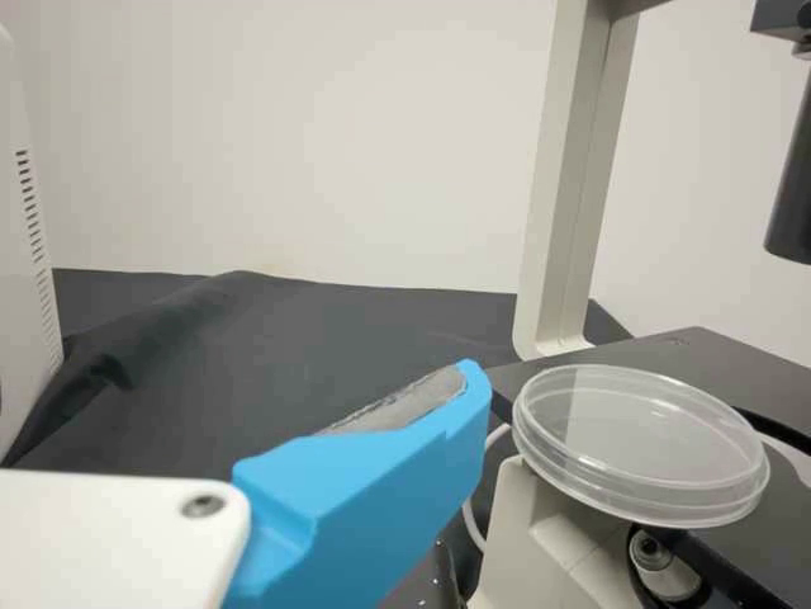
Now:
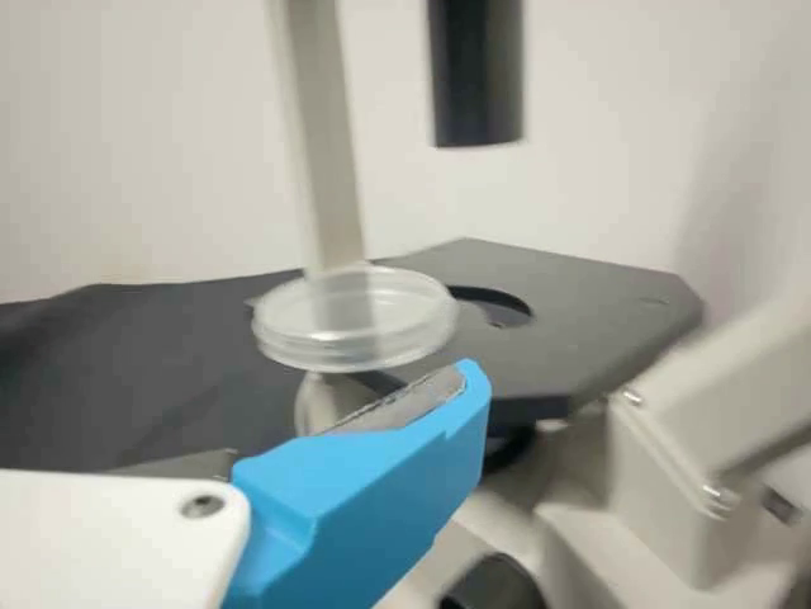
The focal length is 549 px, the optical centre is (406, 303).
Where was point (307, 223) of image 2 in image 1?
[529, 283]
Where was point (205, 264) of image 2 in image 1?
[348, 271]
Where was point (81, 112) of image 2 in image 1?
[266, 109]
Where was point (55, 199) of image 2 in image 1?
[225, 187]
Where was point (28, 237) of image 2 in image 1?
[194, 218]
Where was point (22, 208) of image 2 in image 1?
[194, 190]
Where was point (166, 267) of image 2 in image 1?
[311, 267]
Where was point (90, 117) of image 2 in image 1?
[273, 115]
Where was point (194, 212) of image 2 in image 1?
[348, 219]
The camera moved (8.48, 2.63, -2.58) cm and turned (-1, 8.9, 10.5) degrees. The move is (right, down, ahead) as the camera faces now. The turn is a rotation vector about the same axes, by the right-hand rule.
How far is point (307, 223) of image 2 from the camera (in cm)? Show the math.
Match in image 1: (529, 283)
Lens distortion: small
With the camera's turn undone = (529, 283) rotated by (1, -8.9, -10.5) degrees = (436, 260)
Disparity in x = 436 - 307 = 129 px
Pixels from centre = 436 - 406 = 30 px
Depth = (focal length * move right - pixels from centre * move ahead) / disparity = (549 * 8.48 - 30 * (-2.58)) / 129 = (4655.52 - (-77.4)) / 129 = 4732.92 / 129 = 36.7 cm
